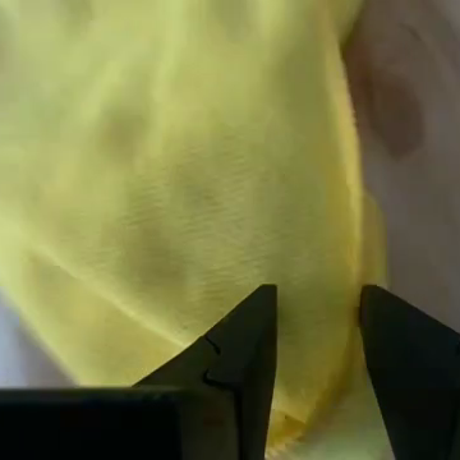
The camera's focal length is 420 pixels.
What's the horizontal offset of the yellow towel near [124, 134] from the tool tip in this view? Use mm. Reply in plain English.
Compared with the fingertips, the yellow towel near [124, 134] sits off to the side by 65 millimeters left.
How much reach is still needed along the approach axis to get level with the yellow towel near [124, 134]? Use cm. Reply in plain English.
The yellow towel near [124, 134] lies ahead of the gripper tips, along the gripper axis, by 4.5 centimeters.
